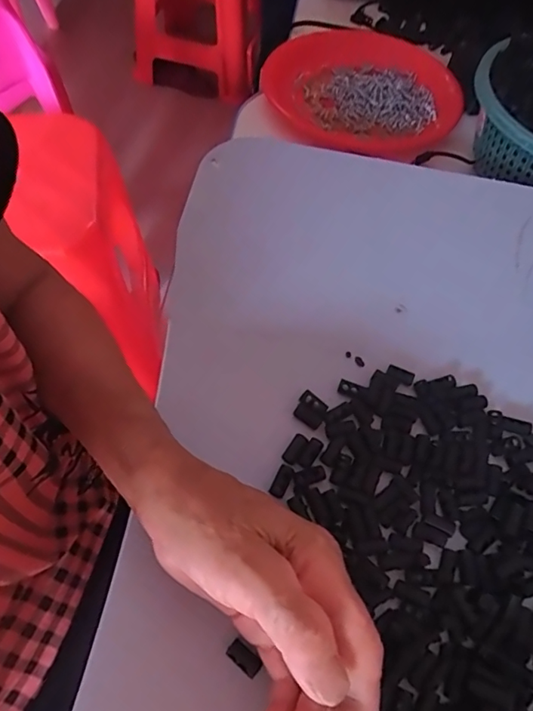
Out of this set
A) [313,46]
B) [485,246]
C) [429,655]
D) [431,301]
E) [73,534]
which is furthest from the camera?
[313,46]

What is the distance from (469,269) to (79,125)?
680 mm

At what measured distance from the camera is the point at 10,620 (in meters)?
0.345

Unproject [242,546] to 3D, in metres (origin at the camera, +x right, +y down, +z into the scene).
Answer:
(-0.010, 0.076, 0.205)

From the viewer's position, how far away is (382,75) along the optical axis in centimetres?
63.5

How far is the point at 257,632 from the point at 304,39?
29.17 inches

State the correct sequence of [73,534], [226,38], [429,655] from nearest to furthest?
[429,655], [73,534], [226,38]

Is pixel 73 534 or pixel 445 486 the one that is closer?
pixel 445 486

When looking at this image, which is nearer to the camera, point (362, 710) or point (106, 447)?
point (362, 710)

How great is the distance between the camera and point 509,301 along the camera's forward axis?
444 mm

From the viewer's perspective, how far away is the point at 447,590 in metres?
0.274

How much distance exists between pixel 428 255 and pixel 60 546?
0.389m

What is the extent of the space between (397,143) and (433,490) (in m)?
0.430

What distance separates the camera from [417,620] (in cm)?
26.8

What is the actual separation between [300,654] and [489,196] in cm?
38.8

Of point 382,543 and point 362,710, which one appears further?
point 382,543

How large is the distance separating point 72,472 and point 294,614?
0.246 metres

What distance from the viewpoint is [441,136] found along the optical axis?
58.4 centimetres

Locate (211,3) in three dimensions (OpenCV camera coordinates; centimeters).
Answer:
(-19.3, -122.5, 178.2)

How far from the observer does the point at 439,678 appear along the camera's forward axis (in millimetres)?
252

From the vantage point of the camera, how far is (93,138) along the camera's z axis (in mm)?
838

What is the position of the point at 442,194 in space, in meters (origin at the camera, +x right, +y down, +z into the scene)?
(0.150, -0.137, 0.435)

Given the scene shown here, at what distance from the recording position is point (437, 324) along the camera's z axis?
50.4 centimetres
